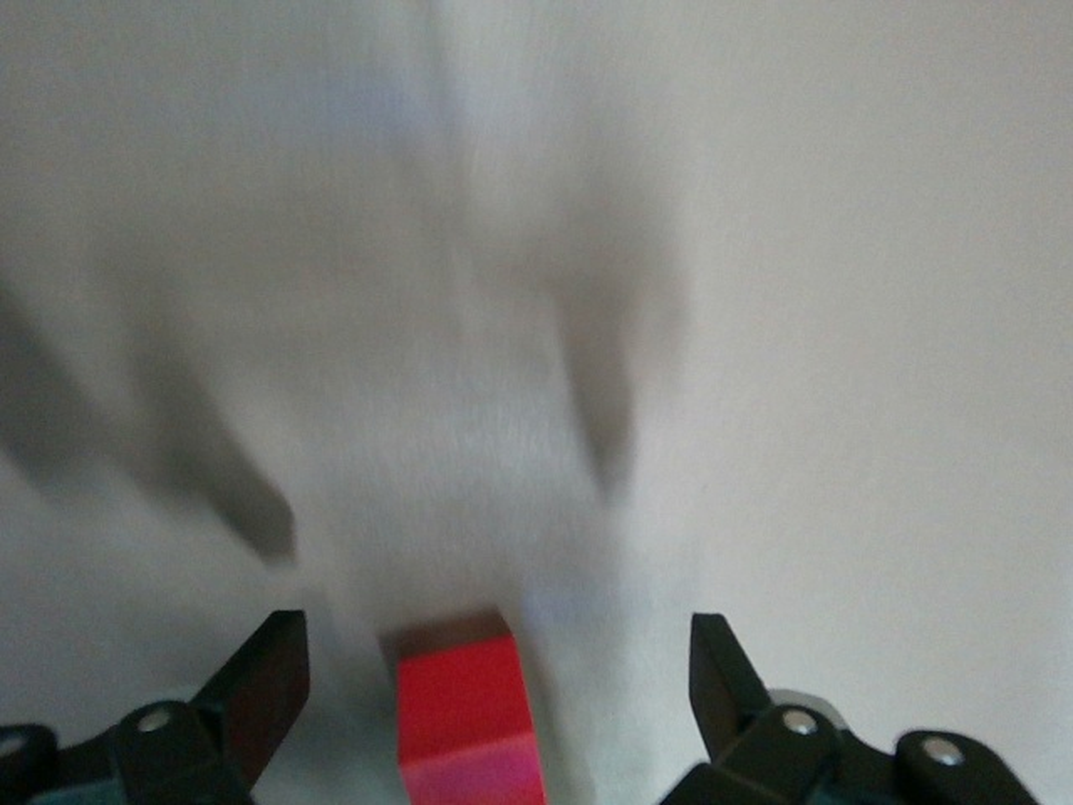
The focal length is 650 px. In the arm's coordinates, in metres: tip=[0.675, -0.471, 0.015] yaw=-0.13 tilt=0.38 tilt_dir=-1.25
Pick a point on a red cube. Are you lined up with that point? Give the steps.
Red cube: at (465, 727)
Going straight down, the gripper lands at: (491, 599)
Gap right in the picture ≈ -0.011 m
Gap up in the picture ≈ -0.010 m
Picture right, in the arm's axes = (cos(yaw), sin(yaw)) = (cos(-0.13), sin(-0.13)) = (0.992, -0.130)
Picture up, in the arm's axes = (-sin(yaw), cos(yaw)) = (0.130, 0.992)
Move = gap right · picture right + gap up · picture up = -0.011 · (0.992, -0.130) + (-0.010) · (0.130, 0.992) = (-0.012, -0.008) m
New position = tip + move = (0.675, -0.471) + (-0.012, -0.008) = (0.663, -0.479) m
Length of the move = √((-0.012)² + (-0.008)²) = 0.014 m
Lined up (within 0.02 m)? 0.014 < 0.02, so yes
